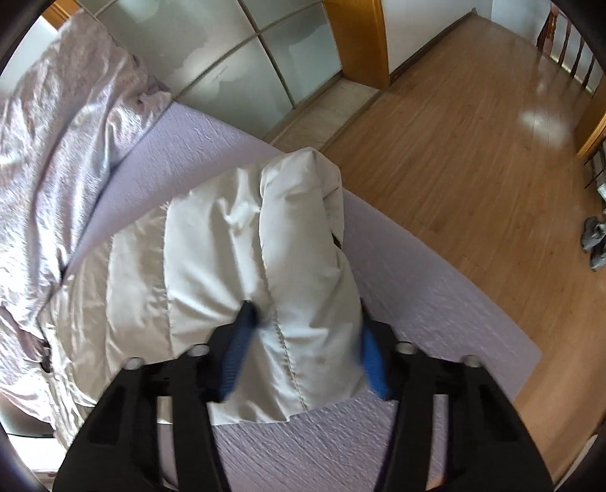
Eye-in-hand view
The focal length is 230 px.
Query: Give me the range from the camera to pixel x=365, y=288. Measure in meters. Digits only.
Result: 0.130
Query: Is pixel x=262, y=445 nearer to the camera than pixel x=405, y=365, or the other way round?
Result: pixel x=405, y=365
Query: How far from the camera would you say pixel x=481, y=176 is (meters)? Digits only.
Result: 0.819
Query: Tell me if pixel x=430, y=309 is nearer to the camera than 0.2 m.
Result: Yes
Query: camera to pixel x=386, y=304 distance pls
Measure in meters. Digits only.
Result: 0.124
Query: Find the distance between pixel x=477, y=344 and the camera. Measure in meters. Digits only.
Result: 0.100
